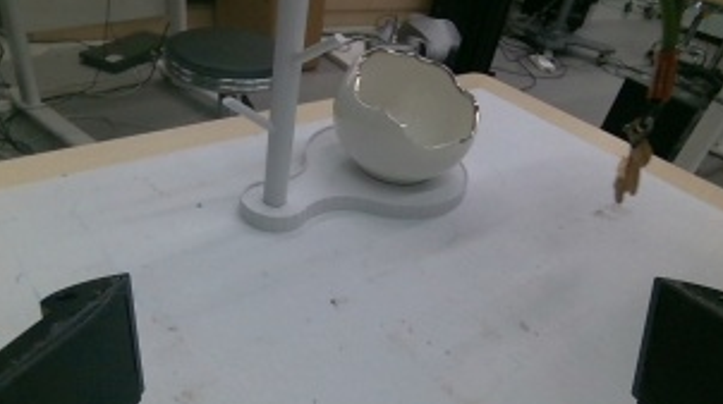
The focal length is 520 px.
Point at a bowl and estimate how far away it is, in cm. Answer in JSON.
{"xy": [381, 89], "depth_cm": 49.9}
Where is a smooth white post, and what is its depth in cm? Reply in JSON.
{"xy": [295, 10], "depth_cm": 34.5}
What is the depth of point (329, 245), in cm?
43.6
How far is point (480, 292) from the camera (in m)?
0.418
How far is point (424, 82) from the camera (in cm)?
51.3
